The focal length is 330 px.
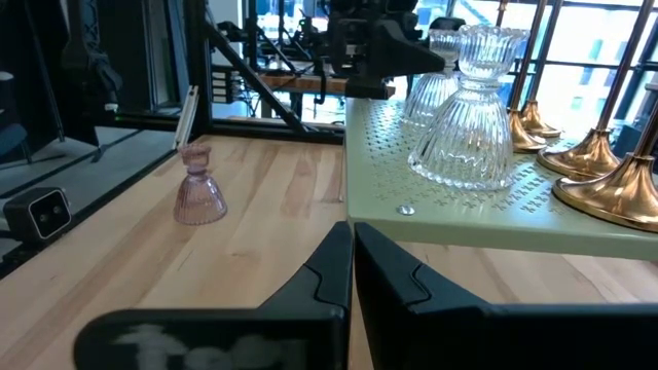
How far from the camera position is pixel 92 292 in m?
0.312

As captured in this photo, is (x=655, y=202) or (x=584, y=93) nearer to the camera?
(x=655, y=202)

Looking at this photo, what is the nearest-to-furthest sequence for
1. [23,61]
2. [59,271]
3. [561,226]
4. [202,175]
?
[561,226], [59,271], [202,175], [23,61]

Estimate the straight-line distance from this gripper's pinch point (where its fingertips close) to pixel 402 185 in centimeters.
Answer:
9.9

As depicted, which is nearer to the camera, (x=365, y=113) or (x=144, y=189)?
(x=365, y=113)

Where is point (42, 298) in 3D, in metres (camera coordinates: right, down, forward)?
(-0.260, 0.103, 0.302)

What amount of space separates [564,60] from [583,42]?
24.3cm

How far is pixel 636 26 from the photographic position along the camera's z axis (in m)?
0.213

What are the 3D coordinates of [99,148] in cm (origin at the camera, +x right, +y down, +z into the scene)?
(-209.3, -34.4, 303.2)

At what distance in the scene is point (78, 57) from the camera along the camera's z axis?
716mm

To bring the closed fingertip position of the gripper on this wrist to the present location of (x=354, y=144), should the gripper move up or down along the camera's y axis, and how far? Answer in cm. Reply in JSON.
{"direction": "up", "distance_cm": 5.1}

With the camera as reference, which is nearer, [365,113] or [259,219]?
[365,113]

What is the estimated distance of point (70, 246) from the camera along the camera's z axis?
37.1 cm

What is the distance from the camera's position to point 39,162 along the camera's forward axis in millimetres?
2656

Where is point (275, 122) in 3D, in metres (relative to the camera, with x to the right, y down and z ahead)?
(-0.130, -0.156, 0.824)

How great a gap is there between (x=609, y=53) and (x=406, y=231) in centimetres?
508.4

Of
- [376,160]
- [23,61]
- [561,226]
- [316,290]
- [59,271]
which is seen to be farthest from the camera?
[23,61]

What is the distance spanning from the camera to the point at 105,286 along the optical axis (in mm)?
320

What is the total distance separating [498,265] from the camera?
0.387 meters

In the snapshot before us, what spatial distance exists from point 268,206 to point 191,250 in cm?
13.6

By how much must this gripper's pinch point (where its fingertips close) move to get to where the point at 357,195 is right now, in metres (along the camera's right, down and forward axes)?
(0.005, -0.013, 0.075)

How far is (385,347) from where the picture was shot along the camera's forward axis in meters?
0.075

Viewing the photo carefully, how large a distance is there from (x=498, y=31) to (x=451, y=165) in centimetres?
8.4

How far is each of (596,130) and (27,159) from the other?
11.633ft

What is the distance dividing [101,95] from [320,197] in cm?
63.5

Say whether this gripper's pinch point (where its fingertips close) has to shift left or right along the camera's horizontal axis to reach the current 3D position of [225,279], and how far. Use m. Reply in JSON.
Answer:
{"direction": "left", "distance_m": 0.115}

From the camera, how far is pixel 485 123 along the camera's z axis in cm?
20.8
